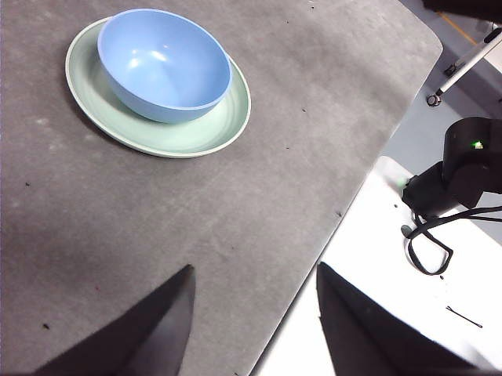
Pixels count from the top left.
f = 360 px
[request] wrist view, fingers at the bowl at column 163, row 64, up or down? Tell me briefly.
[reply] Up, in its own frame.
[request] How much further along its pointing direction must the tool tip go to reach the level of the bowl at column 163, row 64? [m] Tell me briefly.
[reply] The bowl at column 163, row 64 is 0.341 metres ahead.
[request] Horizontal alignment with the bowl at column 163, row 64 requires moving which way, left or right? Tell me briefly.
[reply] I'd say left.
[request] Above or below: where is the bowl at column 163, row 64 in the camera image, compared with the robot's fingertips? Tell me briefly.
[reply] In the camera image, the bowl at column 163, row 64 is above the robot's fingertips.
